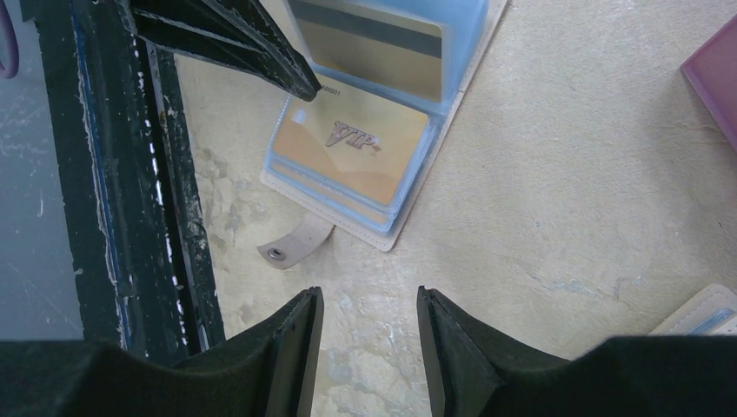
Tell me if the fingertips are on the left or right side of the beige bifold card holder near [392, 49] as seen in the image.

Left

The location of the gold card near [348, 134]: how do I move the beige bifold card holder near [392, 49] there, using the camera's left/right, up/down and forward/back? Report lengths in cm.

Left 2.4 centimetres / down 3.7 centimetres / forward 2.8 centimetres

